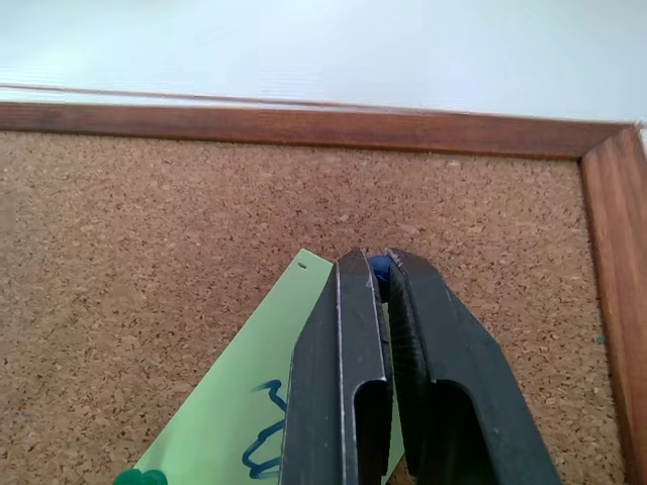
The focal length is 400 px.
(1) What's the z-distance of the point at (x=247, y=467) from the camera? I need it in centimetres.
Solution: 9.0 centimetres
(2) What's the z-distance of the blue-headed pushpin at (x=380, y=268) from the camera? I need it in centimetres.
Solution: 9.4 centimetres
(3) What's the z-distance of the point at (x=274, y=155) from the camera? I need it in centimetres.
Solution: 14.8 centimetres
